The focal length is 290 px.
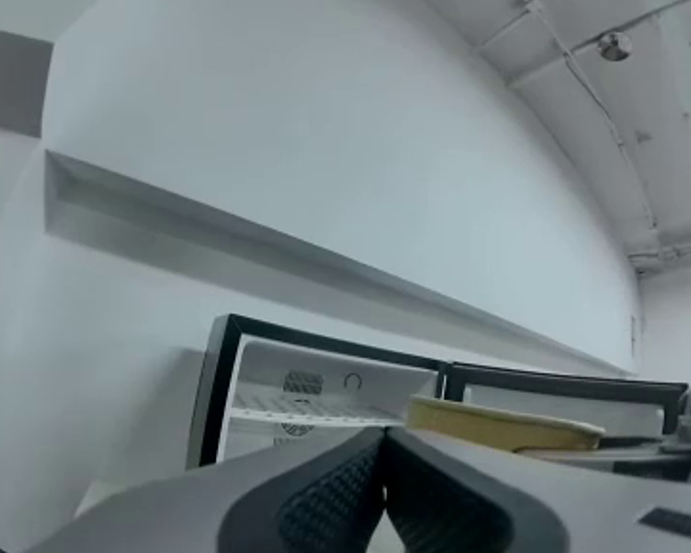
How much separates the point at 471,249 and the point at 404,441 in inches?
44.69

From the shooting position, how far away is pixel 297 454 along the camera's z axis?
0.083 meters

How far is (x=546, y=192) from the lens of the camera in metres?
1.608

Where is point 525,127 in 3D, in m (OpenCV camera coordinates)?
(1.192, -1.034, 1.623)

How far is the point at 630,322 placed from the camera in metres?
2.579

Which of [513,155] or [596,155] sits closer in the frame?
[513,155]

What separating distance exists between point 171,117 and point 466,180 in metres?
1.090

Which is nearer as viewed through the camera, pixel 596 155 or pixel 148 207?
pixel 148 207

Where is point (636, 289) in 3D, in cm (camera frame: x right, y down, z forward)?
(412.7, 14.7, 295.6)

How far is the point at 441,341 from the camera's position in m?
1.188

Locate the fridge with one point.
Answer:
[314, 389]

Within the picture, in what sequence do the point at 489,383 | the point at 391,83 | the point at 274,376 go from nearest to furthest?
the point at 489,383 → the point at 274,376 → the point at 391,83

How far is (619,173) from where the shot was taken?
189.1 cm

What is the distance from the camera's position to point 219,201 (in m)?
0.665

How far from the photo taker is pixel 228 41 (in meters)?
0.719

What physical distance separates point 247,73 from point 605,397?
3.692 feet

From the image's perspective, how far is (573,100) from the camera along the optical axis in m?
1.517

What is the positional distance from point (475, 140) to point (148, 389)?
160.1cm
